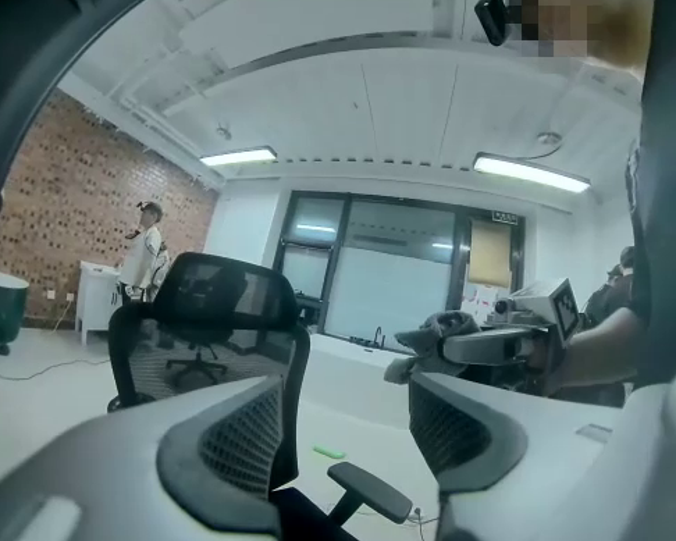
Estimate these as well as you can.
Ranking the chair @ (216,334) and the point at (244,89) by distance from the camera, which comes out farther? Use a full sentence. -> Of the chair @ (216,334) and the point at (244,89), the more remote from the camera is the point at (244,89).
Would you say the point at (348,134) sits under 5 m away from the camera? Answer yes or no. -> yes
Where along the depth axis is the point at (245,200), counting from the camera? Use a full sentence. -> Measured from the camera, the point at (245,200) is 3.36 m away.
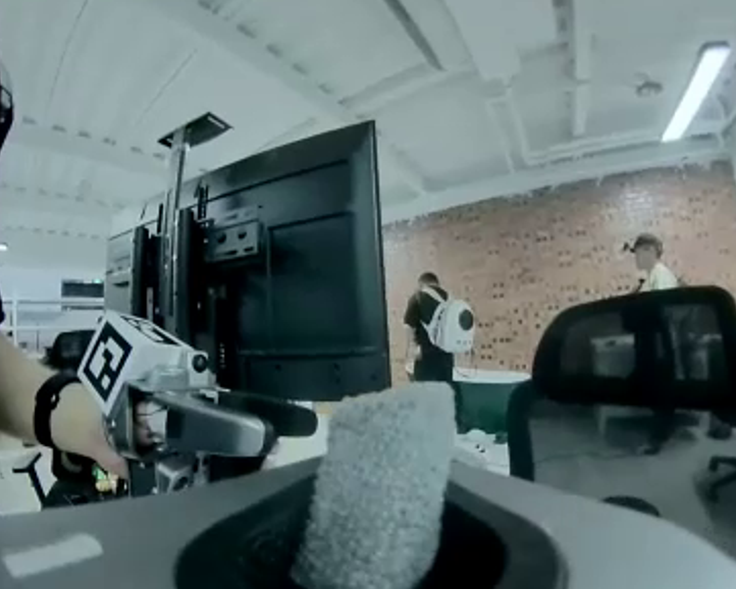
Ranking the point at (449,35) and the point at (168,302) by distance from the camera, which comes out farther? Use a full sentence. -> Of the point at (449,35) and the point at (168,302), the more remote from the camera is the point at (449,35).
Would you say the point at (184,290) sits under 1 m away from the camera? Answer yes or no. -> yes
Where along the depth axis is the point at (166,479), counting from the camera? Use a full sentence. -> Measured from the camera, the point at (166,479) is 0.20 m away.
